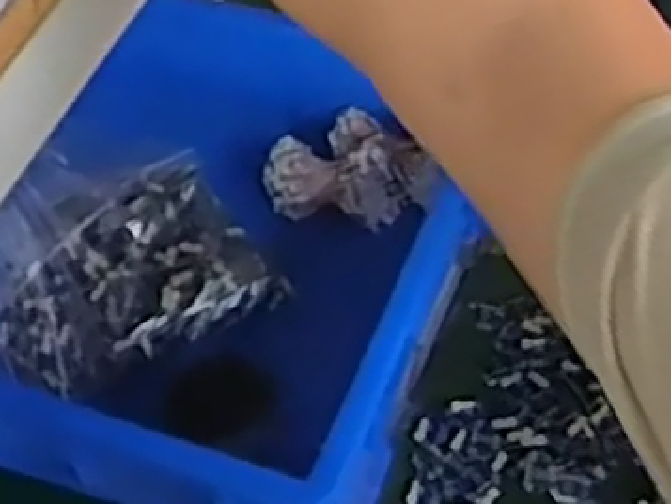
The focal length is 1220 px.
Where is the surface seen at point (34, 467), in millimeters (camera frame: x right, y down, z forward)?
(-216, 154, 894)

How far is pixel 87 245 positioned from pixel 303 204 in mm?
184

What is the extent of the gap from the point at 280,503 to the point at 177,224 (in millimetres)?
288

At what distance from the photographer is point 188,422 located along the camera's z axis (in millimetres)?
950

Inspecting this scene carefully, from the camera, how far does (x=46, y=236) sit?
96.3cm

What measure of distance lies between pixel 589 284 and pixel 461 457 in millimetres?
593

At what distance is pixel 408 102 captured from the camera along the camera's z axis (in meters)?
0.36

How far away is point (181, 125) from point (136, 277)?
5.79 inches

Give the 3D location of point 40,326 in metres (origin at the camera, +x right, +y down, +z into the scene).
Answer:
(-0.226, 0.056, 0.947)

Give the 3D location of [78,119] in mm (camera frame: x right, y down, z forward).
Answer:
(-216, -112, 1029)

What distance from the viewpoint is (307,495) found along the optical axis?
0.77 metres

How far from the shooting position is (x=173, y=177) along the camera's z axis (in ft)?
3.35

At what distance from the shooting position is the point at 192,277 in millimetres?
964

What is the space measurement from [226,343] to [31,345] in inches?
5.89

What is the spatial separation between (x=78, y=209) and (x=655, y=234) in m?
0.74

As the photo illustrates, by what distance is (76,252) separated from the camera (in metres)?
0.97

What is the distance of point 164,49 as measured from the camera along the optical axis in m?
1.02

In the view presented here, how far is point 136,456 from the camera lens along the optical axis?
2.717 ft
